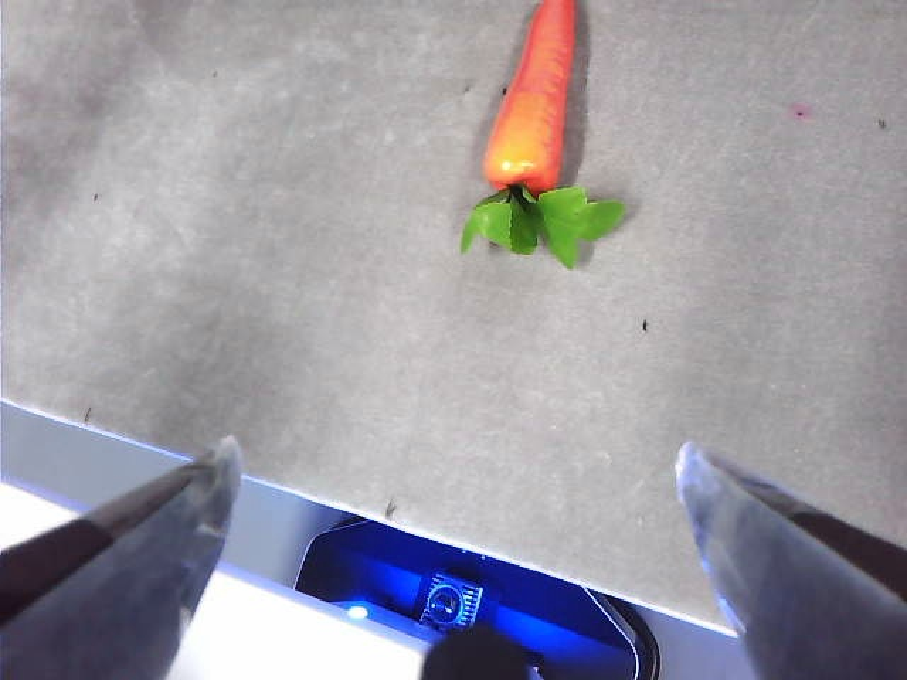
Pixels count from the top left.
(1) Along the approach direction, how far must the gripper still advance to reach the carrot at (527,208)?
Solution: 20.9 centimeters.
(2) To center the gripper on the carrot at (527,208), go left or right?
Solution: Right.
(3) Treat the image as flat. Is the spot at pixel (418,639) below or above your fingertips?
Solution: Below.
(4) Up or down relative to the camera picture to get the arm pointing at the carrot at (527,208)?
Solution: Up.
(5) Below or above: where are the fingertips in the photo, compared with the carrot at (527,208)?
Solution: Below.
